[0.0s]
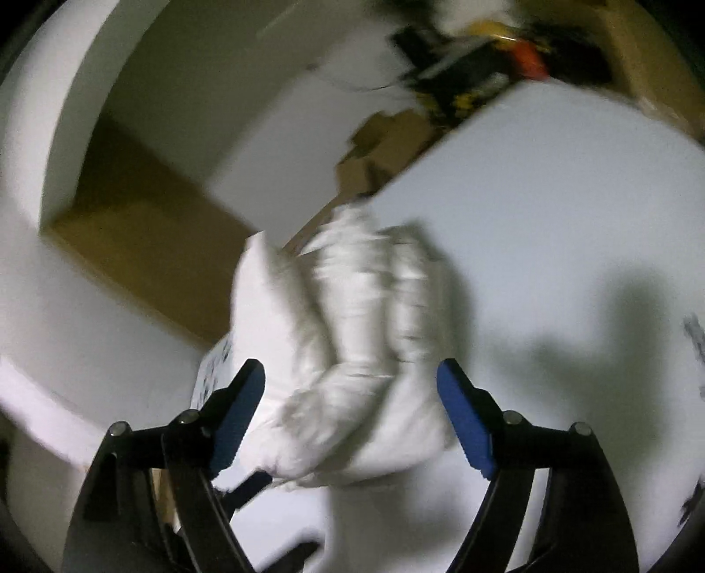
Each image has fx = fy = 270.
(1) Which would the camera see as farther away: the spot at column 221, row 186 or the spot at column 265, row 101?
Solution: Of the pair the spot at column 221, row 186 and the spot at column 265, row 101, the one farther out is the spot at column 221, row 186.
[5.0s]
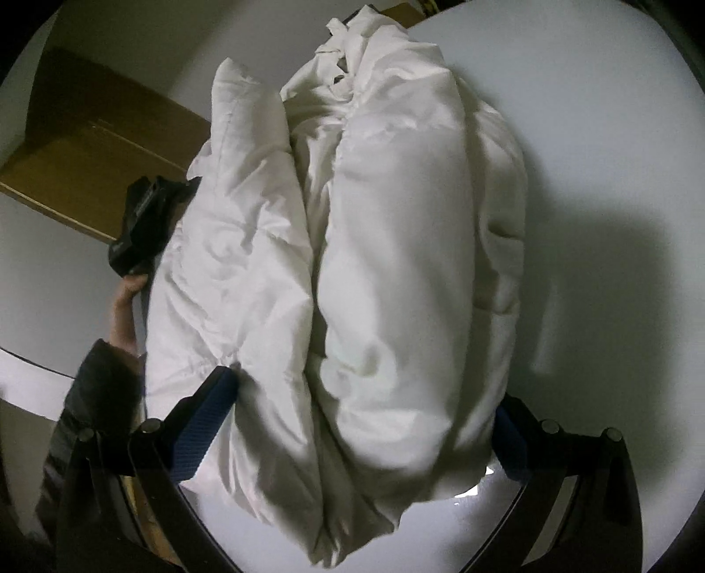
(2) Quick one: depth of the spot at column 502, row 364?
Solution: In this image, the depth of the spot at column 502, row 364 is roughly 0.07 m.
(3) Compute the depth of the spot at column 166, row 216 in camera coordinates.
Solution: Relative to the camera, the spot at column 166, row 216 sits at a depth of 0.21 m.
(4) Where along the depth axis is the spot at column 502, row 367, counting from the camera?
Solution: The distance between the lens and the spot at column 502, row 367 is 0.07 m.
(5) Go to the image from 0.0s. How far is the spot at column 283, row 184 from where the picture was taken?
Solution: The distance from the camera to the spot at column 283, row 184 is 1.68 m.
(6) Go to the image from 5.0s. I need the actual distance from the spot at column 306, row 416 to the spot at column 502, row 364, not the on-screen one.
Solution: The 3D distance between the spot at column 306, row 416 and the spot at column 502, row 364 comes to 0.07 m.
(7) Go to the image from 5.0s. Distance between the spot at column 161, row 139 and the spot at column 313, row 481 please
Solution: distance from the spot at column 161, row 139 to the spot at column 313, row 481 is roughly 1.55 m
